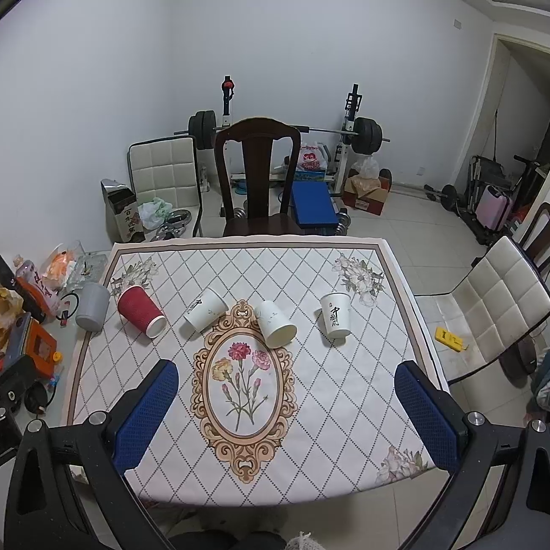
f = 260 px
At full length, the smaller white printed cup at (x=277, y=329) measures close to 10.4 cm.
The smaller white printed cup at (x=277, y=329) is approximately 6.3 cm in width.
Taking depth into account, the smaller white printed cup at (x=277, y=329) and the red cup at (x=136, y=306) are 33.0 cm apart.
